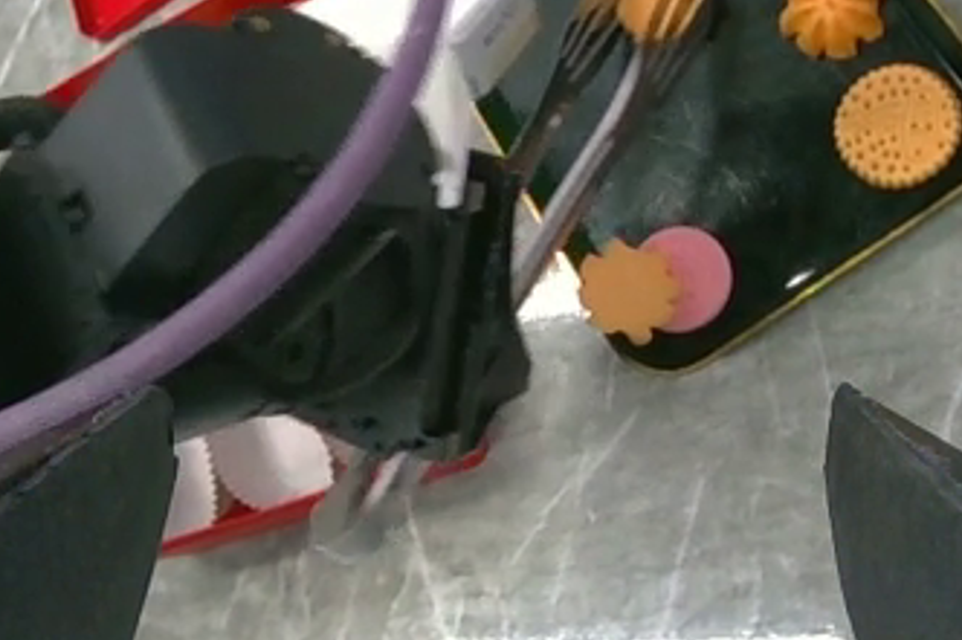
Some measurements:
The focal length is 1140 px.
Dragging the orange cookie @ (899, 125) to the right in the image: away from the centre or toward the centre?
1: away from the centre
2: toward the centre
1

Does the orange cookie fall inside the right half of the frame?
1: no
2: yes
2

